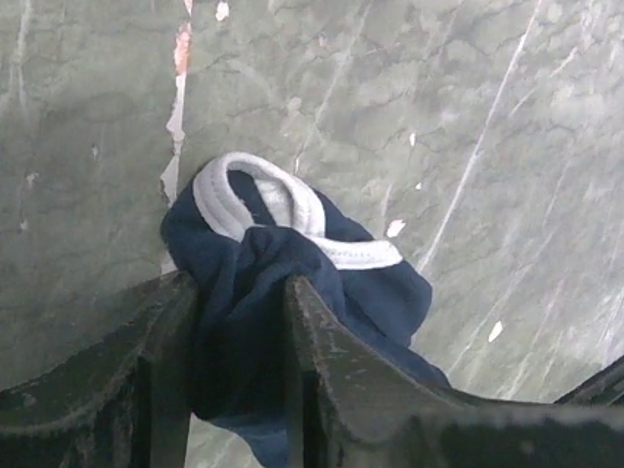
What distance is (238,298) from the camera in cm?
14.3

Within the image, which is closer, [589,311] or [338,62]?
[338,62]

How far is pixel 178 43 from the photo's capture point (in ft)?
0.413

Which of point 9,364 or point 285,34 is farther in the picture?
point 285,34

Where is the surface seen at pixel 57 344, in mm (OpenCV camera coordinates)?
(-54, 23, 131)

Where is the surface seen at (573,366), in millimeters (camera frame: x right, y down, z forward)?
(148, 75, 376)

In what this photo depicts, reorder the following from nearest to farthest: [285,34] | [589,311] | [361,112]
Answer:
[285,34], [361,112], [589,311]

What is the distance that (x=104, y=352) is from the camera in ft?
0.304

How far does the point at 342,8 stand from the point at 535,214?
15.3cm

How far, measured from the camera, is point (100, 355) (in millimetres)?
92

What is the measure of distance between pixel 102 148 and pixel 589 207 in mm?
255

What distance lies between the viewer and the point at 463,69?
0.654 ft

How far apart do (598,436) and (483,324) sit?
0.248 m

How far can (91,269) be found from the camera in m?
0.131

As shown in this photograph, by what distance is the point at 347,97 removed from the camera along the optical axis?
0.167 m

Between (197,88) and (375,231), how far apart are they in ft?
0.269

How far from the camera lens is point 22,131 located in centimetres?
11.0

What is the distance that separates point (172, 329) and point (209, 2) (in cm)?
6.7

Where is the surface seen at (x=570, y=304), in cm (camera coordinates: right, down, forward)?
(13.2, 3.6, 33.9)

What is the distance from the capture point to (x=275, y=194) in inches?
6.17

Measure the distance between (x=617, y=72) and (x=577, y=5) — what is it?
0.058 metres

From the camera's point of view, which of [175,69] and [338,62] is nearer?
[175,69]

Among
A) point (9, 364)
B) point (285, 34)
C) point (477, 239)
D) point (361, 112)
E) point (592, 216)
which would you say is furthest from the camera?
point (592, 216)
